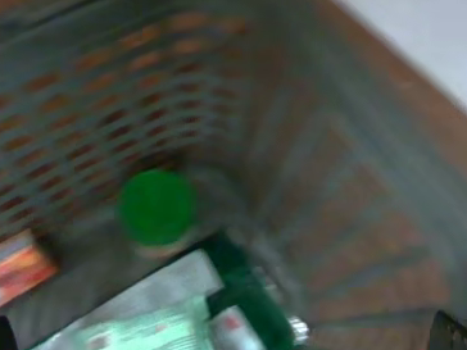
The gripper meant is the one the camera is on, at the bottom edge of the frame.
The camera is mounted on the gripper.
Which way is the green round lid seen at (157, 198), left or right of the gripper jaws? Left
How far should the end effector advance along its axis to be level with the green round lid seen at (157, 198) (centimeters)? About 27.5cm
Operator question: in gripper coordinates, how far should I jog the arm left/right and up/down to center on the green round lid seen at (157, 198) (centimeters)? Left: 6.3cm, down: 10.5cm
